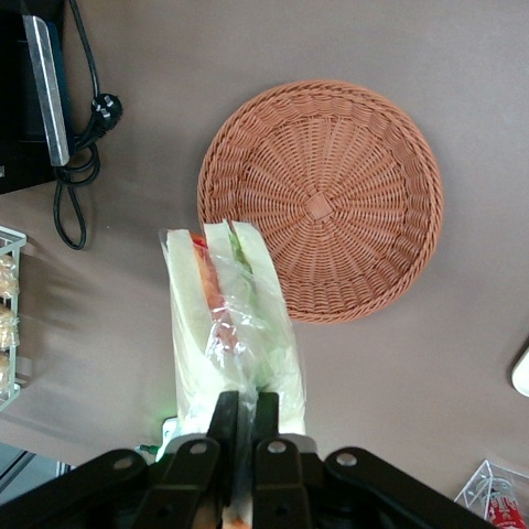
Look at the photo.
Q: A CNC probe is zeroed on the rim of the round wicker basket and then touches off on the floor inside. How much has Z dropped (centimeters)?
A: 4 cm
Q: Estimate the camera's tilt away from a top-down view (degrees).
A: 25°
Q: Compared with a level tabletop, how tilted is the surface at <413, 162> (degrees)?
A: 60°
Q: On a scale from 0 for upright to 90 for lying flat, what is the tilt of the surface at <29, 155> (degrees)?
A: 1°
